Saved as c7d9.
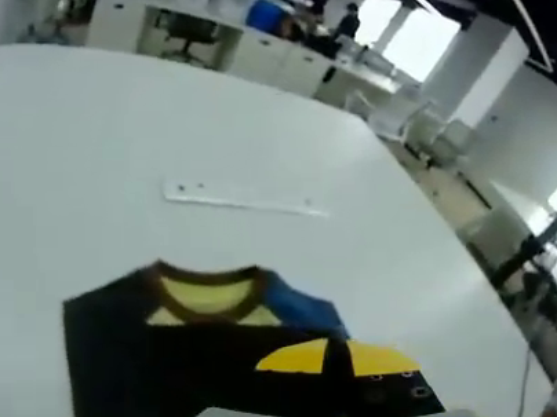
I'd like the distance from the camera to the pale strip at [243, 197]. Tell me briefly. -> Approximately 0.474 m.
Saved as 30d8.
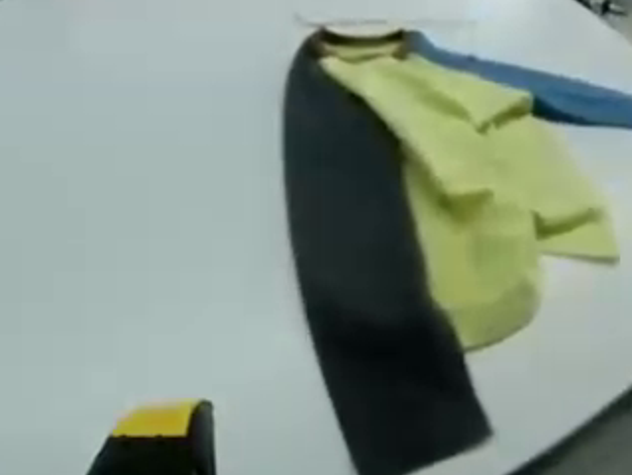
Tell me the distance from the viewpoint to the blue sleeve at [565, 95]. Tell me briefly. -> 0.467 m, roughly.
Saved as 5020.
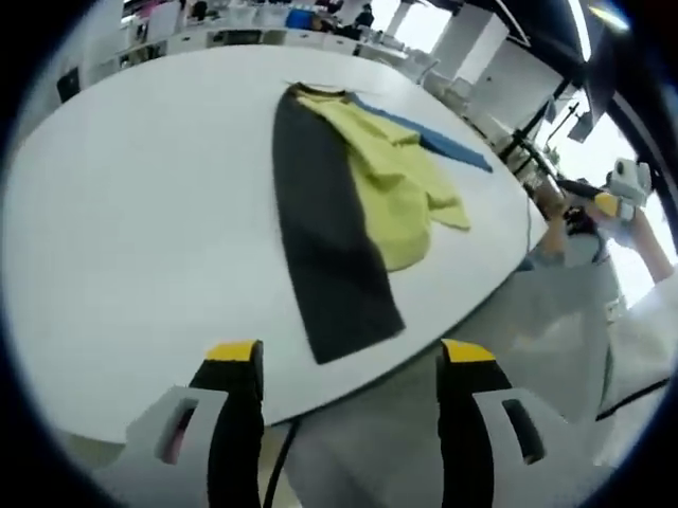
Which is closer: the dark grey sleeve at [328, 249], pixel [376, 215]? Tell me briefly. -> Looks like the dark grey sleeve at [328, 249].
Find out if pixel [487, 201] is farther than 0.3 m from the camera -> yes
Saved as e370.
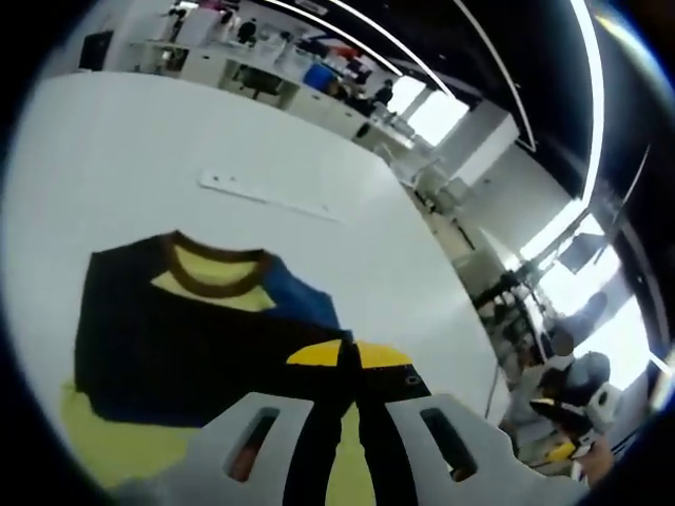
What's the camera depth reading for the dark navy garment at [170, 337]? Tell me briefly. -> 0.145 m or so.
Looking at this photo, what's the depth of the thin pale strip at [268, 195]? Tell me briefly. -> Approximately 0.385 m.
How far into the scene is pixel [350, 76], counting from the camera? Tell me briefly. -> 3.931 m from the camera.
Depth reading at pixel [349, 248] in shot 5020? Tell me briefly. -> Roughly 0.213 m.
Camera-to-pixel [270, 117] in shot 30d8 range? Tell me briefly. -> About 0.413 m.
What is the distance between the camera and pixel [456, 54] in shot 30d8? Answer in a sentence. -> Pixel [456, 54] in shot 30d8 sits about 0.514 m away.
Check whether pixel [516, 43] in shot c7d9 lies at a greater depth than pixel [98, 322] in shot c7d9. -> yes
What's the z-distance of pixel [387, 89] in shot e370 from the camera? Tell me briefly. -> Depth: 3.744 m.
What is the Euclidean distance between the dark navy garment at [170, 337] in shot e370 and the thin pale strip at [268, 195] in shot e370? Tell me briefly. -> Somewhere around 0.299 m.
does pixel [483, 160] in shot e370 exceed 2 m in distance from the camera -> yes
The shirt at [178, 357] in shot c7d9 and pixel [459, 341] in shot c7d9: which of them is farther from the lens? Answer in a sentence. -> Pixel [459, 341] in shot c7d9 is further.
